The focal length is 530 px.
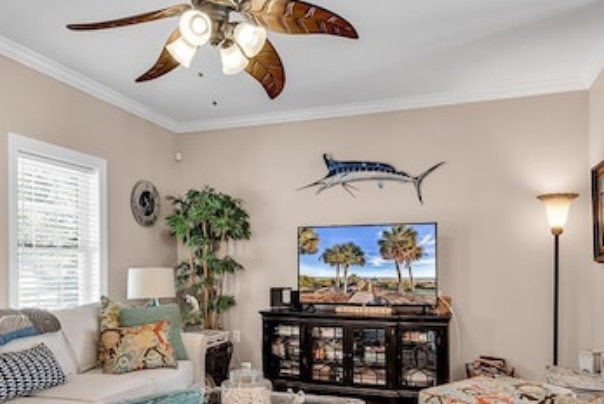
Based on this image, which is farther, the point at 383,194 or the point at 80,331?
the point at 383,194

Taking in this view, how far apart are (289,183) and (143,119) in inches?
60.4

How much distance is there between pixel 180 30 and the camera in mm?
2402

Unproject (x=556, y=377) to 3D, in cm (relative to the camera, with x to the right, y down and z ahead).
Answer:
(166, 115, 349)

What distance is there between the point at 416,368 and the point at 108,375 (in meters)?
2.51

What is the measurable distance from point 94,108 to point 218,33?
2.37 metres

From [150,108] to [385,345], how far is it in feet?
10.1

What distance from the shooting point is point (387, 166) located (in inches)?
197

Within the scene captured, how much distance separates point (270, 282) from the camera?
519 centimetres

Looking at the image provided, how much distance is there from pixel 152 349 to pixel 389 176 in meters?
2.68

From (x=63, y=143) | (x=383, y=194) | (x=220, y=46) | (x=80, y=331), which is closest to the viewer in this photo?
(x=220, y=46)

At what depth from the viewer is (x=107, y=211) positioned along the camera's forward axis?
446 cm

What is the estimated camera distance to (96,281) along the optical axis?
4.32 meters

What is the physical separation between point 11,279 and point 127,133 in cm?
183

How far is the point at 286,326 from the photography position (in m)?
4.72

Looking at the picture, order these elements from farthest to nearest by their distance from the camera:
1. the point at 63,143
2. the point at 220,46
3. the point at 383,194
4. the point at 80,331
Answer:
the point at 383,194
the point at 63,143
the point at 80,331
the point at 220,46

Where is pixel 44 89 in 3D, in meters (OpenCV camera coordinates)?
(-1.91, -0.82, 3.92)

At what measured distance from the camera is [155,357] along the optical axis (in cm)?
340

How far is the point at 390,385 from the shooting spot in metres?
4.35

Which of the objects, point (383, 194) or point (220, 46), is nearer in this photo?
point (220, 46)

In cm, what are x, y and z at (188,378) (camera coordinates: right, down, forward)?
(-78, 122, 352)

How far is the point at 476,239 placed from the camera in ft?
15.5
